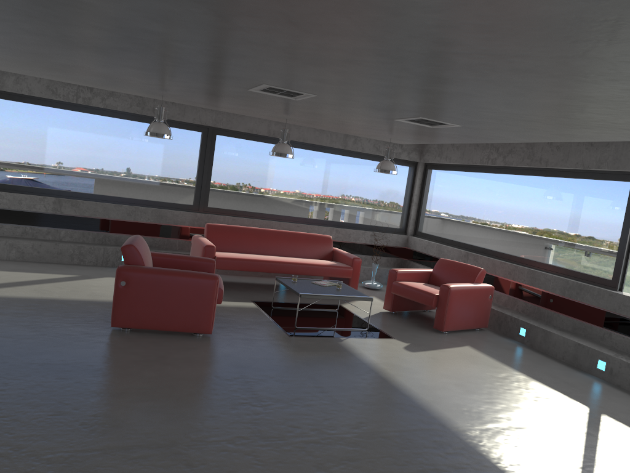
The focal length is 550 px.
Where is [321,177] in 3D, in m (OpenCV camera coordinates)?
(0.12, -1.11, 10.32)

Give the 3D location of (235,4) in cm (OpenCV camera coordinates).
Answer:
(-41, -120, 283)

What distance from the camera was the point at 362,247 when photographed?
35.1 feet

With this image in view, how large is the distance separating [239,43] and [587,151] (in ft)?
18.0

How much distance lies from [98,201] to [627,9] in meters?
8.19

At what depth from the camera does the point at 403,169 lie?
10968 mm

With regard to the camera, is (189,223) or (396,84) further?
(189,223)

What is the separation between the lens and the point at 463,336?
24.3 ft

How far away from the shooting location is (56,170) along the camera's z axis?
8599 millimetres

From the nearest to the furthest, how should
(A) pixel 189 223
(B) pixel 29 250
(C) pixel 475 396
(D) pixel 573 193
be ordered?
(C) pixel 475 396
(D) pixel 573 193
(B) pixel 29 250
(A) pixel 189 223

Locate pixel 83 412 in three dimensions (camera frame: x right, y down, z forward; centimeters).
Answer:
(-159, 121, 376)

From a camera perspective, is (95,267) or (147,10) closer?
(147,10)

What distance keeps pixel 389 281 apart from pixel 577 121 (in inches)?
155

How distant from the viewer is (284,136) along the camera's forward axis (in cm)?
809

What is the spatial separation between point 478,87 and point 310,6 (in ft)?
5.93

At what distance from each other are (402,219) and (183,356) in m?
6.87

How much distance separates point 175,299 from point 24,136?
461 centimetres

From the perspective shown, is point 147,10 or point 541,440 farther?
point 541,440

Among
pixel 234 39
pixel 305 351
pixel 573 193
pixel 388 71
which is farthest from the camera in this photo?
pixel 573 193

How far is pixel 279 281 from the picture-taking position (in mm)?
7312

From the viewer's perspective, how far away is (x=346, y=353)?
5.91 metres

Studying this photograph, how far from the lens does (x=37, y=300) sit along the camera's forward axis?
20.5 feet

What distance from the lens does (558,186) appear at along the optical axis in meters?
7.90
